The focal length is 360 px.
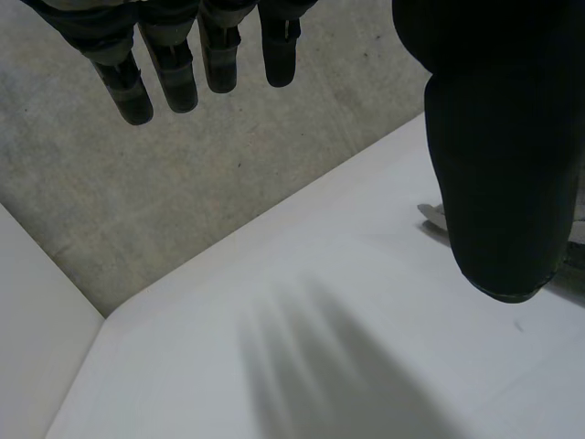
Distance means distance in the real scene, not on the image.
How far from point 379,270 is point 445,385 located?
133 mm

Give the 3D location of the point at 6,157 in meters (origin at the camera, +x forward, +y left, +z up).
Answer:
(0.566, 0.456, 0.103)

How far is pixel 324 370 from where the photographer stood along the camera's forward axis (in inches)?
9.67

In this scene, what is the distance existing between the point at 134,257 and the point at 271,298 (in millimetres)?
384

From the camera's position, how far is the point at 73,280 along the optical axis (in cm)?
63.5

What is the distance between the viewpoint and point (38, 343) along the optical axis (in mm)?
465

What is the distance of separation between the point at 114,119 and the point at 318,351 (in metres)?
0.523

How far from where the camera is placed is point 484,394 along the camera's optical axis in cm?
17.3

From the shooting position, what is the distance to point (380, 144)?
0.677 metres

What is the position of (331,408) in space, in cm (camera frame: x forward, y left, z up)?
(21.4, -2.3, -11.2)

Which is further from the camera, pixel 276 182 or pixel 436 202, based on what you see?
pixel 276 182

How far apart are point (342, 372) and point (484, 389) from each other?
0.088 meters

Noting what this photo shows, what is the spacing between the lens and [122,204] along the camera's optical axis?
0.623 m

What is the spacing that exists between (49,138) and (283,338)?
525mm

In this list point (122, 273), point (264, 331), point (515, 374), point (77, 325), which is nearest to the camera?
point (515, 374)

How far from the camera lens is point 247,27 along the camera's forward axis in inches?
23.78

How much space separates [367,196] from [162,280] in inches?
16.04

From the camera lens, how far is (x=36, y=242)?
1.923 feet

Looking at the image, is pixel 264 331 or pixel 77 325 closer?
pixel 264 331

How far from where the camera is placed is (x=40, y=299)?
518mm

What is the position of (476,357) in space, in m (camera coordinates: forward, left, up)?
(0.193, -0.099, -0.073)

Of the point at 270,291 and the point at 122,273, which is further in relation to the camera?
the point at 122,273

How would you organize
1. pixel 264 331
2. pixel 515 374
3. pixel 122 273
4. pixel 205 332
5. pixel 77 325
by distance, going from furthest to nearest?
1. pixel 122 273
2. pixel 77 325
3. pixel 205 332
4. pixel 264 331
5. pixel 515 374
